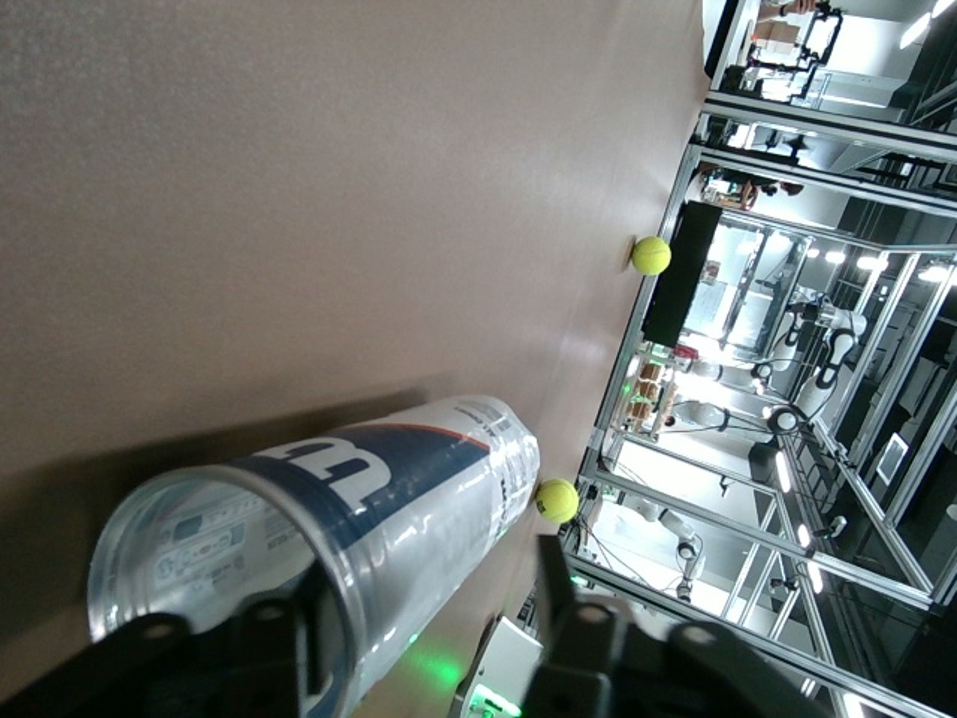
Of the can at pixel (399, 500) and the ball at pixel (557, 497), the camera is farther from the ball.
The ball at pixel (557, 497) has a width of 6.5 cm.
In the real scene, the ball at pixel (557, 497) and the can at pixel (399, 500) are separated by 75.9 cm, point to point.
